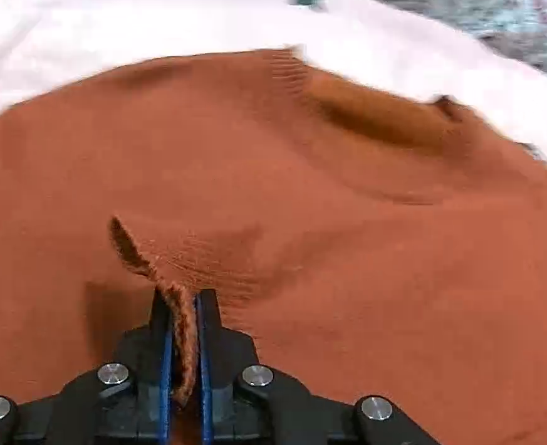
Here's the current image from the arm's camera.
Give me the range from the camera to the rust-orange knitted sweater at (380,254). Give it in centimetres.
The rust-orange knitted sweater at (380,254) sits about 18.7cm away.
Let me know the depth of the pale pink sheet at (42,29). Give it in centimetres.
Depth: 19.4cm.
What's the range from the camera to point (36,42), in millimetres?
Depth: 188mm.
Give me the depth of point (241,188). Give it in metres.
Its depth is about 0.180m.
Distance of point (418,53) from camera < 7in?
Nope.
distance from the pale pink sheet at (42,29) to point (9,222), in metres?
roughly 0.149m
